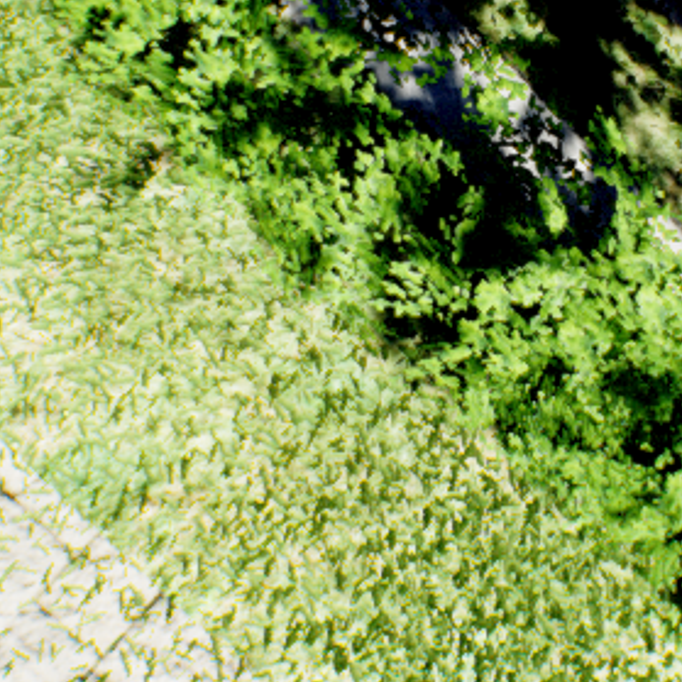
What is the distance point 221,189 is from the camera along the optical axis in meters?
4.63

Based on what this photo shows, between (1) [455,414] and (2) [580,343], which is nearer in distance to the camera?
(2) [580,343]

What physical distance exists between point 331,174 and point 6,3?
90.2 inches

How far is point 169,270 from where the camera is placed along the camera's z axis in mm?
4458

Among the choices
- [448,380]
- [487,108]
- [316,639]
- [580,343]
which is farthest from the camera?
[448,380]

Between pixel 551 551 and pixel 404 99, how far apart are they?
2.97 meters

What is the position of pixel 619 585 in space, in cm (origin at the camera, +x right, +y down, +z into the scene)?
(163, 137, 467)

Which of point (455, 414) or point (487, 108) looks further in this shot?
point (455, 414)

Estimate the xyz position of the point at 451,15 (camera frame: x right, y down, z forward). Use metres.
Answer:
(0.82, -2.46, 5.54)

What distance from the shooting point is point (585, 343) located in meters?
3.50

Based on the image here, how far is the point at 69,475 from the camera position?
4029mm

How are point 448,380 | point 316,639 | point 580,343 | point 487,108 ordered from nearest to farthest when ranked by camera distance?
point 580,343
point 487,108
point 316,639
point 448,380

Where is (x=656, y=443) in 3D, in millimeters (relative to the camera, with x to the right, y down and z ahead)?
(1686, 538, 4132)

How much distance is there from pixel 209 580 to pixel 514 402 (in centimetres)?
167

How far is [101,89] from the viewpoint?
14.2 ft

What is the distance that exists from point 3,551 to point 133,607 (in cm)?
59

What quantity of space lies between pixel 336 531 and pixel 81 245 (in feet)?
6.42

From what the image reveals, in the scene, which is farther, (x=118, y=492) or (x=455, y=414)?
(x=455, y=414)

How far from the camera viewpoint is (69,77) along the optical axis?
14.1 ft

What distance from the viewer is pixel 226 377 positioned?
4.32 metres

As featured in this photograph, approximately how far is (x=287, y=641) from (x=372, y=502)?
72cm

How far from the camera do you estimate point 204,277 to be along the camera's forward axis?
4.46 m

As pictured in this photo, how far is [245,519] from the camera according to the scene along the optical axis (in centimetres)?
419
